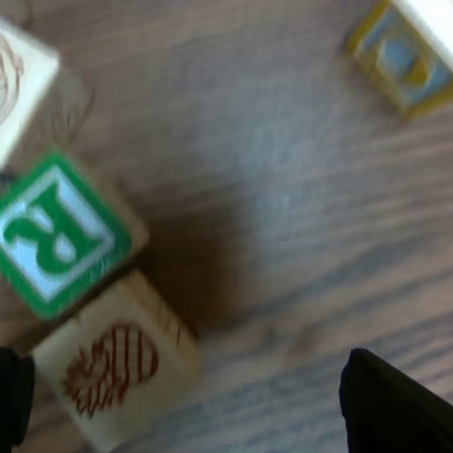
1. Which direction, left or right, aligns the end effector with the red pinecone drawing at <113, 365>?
left
